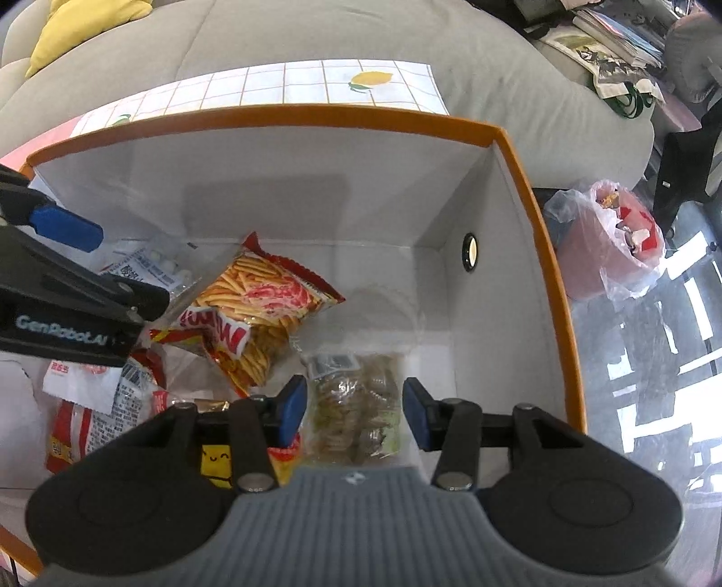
From where the camera sits, does the surface at (491, 77) lie nearer than the surface at (280, 322)? (Y/N)
Answer: N
From where the camera sits, does the surface at (271, 410) lie nearer than the surface at (376, 391)? (Y/N)
Answer: Y
What's the z-distance of the surface at (280, 319) from the camera? [cm] Round it.
Answer: 17 centimetres
Distance of the surface at (125, 421) from the lens? [cm] Round it.
Answer: 15 centimetres
